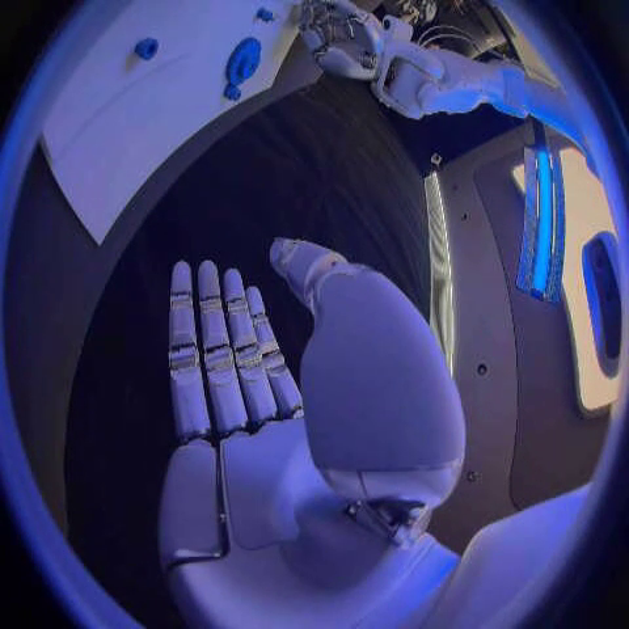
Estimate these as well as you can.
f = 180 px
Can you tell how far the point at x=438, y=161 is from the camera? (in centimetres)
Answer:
162.5 centimetres
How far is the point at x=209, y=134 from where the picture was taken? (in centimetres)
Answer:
20.0 centimetres
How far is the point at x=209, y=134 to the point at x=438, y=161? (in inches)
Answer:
107.2 inches
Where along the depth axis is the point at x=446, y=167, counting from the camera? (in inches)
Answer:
63.0 inches
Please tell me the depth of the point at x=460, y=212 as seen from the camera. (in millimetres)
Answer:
1363 millimetres
